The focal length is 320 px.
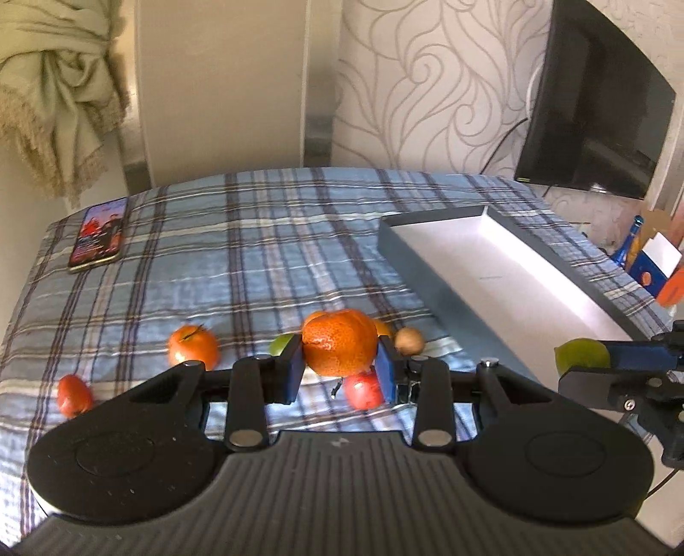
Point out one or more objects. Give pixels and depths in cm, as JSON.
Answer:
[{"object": "plaid tablecloth", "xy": [256, 239], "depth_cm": 36.0}, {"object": "mandarin", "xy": [340, 340], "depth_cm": 13.4}]

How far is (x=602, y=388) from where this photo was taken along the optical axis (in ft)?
0.325

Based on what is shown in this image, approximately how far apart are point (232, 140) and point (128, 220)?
0.230 metres

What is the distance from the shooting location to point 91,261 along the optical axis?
29.3cm

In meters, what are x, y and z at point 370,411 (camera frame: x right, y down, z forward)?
(0.020, 0.099, 0.207)

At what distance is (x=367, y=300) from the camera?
0.294 meters

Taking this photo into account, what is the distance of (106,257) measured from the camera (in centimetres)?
30.2

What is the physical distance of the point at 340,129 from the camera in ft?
1.945

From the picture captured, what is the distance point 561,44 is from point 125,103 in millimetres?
883

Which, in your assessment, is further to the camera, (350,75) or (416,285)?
(350,75)

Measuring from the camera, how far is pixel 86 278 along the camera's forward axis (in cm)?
28.0

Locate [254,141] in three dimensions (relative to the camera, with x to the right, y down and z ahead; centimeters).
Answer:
(-15.3, -22.3, 51.6)

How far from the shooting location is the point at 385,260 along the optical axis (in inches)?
13.79

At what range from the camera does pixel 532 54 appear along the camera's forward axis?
0.544 metres

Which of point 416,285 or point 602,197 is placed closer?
point 416,285

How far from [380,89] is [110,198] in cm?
55.9

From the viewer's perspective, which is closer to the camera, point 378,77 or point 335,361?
point 335,361

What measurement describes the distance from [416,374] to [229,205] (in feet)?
1.223
